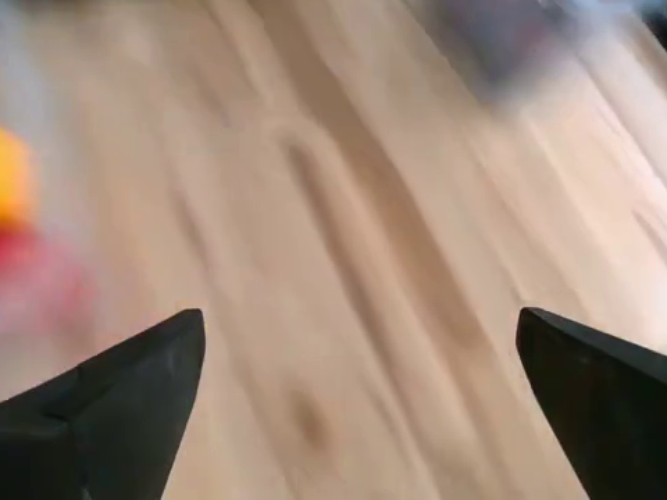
how far pixel <532, 78> from pixel <203, 186>
I need it in centimeters.
33.0 centimetres
Next: pixel <321, 454> or pixel <466, 22>, which is closer to the camera?
pixel <321, 454>
Of pixel <86, 463> and pixel <0, 361>, which sits deeper in the scene?
pixel <0, 361>
is pixel <339, 299> closer than 20 centimetres to the camera
True or false?
false
